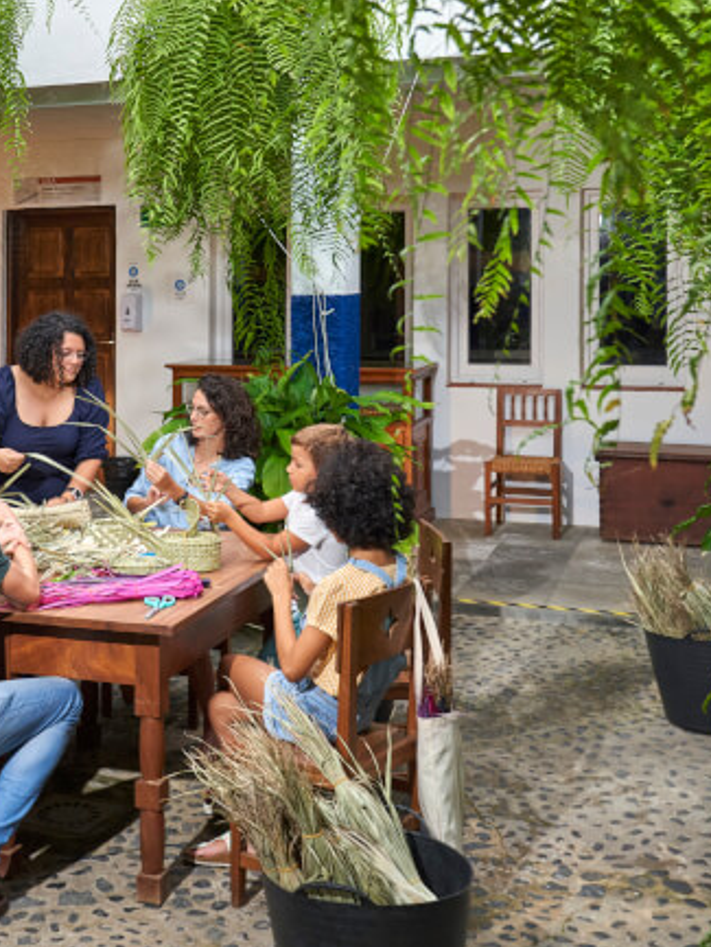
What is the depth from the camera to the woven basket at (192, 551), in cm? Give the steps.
Opposite edges: (157, 550), (221, 552)
Real span across the line of sight ≈ 17.7 cm
Apparent span = √((221 − 157)² + (552 − 550)²) = 64 px
Focal length ≈ 1130 px
Depth = focal length × real span / apparent span = 1130 × 17.7 / 64 = 312.5 cm
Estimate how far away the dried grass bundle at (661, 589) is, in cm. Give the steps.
Opposite edges: (650, 544), (675, 637)
Real span across the line of sight ≈ 33.6 cm
Apparent span = √((675 − 650)² + (637 − 544)²) = 96 px
Depth = focal length × real span / apparent span = 1130 × 33.6 / 96 = 395.5 cm
